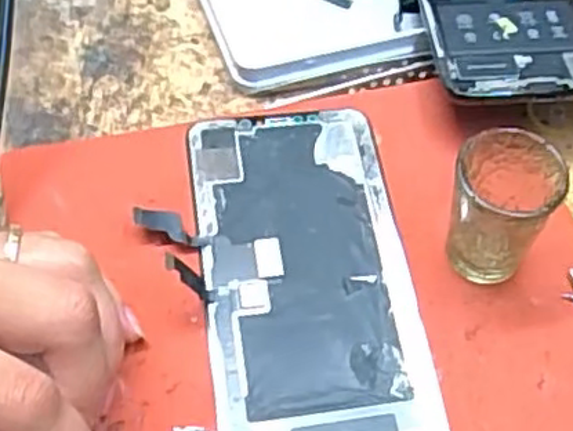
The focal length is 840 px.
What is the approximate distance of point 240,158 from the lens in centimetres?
32.9

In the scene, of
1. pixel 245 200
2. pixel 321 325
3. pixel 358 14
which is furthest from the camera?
pixel 358 14

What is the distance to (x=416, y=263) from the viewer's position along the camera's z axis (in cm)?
30.6

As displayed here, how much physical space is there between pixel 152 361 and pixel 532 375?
12.9cm

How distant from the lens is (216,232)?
1.014 ft

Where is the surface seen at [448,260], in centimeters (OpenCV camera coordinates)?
(6.0, 1.7, 30.5)

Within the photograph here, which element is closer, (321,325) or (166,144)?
(321,325)

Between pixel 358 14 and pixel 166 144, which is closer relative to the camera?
pixel 166 144

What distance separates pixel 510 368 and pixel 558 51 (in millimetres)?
134

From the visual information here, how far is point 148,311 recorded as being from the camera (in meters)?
0.292

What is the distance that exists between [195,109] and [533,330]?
0.534 feet

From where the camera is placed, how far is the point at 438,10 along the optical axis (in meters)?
0.359

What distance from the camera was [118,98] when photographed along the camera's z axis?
0.355 metres

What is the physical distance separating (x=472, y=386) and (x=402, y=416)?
2.8 cm

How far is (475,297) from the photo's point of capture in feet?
0.978

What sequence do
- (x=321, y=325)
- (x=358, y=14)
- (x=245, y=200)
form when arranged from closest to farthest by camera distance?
(x=321, y=325) → (x=245, y=200) → (x=358, y=14)

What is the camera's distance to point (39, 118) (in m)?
0.347

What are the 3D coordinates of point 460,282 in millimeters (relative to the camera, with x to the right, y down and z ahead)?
(64, 25, 301)

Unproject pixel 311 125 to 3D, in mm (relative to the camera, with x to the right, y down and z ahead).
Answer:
(10, -35, 339)

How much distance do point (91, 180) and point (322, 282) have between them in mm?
94

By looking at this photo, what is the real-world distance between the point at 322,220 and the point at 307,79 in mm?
72

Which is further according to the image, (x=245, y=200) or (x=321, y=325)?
(x=245, y=200)

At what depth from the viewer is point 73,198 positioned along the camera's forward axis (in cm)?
31.6
